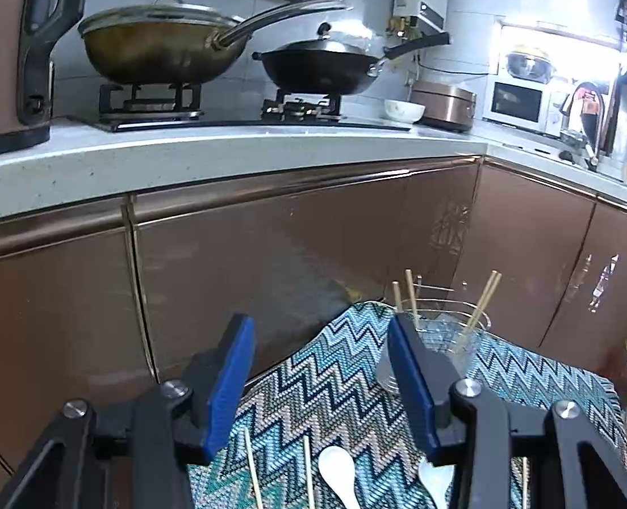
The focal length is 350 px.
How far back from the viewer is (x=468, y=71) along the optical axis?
1.493m

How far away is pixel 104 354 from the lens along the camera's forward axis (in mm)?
324

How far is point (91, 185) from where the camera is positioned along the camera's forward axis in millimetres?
254

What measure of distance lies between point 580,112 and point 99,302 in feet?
5.876

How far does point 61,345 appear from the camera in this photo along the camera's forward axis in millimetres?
279

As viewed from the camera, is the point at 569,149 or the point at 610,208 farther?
the point at 569,149

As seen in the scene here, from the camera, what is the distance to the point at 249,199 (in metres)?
0.405

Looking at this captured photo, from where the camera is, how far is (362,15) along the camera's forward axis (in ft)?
3.900

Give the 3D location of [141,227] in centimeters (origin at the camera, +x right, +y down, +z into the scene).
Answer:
(-16.9, -2.4, 31.3)

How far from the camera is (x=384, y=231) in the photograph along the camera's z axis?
27.73 inches

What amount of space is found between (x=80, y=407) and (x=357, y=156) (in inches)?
20.12

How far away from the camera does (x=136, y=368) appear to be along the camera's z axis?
0.364m

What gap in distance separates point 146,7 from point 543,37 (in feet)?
5.852

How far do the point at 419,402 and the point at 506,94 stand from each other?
1.795 metres

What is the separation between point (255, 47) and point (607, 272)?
138.3cm

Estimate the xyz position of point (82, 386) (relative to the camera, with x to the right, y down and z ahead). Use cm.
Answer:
(-26.1, 15.4, 31.2)

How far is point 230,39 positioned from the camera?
1.450 ft

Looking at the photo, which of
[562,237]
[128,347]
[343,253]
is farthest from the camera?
[562,237]

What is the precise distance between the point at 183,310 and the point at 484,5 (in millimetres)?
1939

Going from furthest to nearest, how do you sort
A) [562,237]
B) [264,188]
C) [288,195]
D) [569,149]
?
1. [569,149]
2. [562,237]
3. [288,195]
4. [264,188]

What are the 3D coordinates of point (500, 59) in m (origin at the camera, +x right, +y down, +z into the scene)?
(0.937, -0.958, 1.359)

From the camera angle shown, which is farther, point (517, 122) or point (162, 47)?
point (517, 122)

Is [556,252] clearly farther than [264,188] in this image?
Yes
